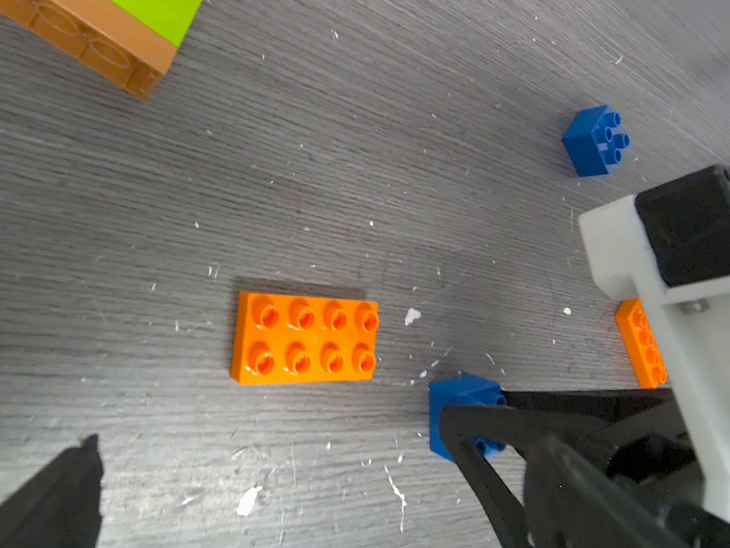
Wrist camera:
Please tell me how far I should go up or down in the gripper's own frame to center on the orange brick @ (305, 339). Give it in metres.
down 0.036 metres
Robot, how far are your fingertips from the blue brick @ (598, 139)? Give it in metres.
0.293 metres
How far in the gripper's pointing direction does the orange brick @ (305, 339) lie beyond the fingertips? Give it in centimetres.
8.1 centimetres
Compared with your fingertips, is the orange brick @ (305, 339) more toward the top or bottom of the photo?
top
